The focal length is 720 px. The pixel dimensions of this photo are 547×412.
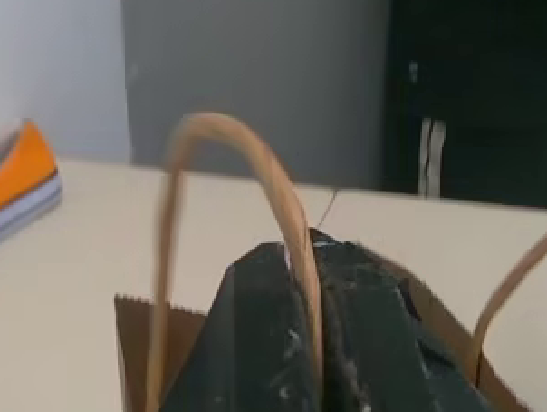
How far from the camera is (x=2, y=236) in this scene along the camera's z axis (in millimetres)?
579

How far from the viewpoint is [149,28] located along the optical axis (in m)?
0.944

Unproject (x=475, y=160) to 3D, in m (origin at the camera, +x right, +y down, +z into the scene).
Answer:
(0.272, -0.061, 0.977)

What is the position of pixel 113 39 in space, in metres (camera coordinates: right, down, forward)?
(-0.210, -0.218, 0.925)

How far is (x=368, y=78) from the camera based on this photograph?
0.983 m

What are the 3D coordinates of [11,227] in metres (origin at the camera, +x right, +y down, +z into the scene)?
(-0.218, 0.018, 0.586)

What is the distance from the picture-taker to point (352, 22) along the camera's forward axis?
0.953m

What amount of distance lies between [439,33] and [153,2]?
0.375 m

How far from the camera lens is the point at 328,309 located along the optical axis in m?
0.071

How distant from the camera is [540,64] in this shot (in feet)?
3.024

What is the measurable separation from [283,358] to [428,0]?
0.931 metres

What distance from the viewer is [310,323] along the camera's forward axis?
0.069 m

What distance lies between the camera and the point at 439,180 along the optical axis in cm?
101.1

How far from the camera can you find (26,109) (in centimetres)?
77.5
